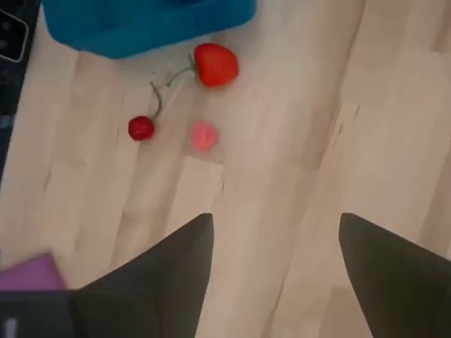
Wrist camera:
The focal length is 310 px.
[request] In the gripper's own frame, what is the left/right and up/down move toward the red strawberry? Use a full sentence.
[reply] The planar move that aligns the end effector with the red strawberry is 46 millimeters left and 50 millimeters up.
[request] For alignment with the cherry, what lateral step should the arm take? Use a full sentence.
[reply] Seen from the wrist camera, the cherry is offset from the fingertips by 125 millimeters left.
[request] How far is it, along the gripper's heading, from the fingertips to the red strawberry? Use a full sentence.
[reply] Only counting the approach direction, the red strawberry is forward of the fingertip plane by 200 millimeters.
